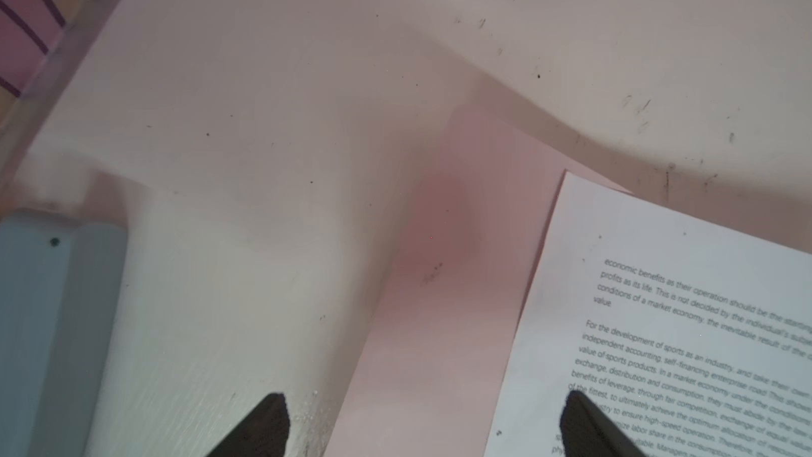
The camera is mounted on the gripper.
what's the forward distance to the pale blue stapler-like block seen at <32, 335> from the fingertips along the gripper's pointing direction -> 0.038 m.
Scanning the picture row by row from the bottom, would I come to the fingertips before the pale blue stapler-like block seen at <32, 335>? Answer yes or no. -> Yes.
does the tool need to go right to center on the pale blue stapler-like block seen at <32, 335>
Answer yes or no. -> No.
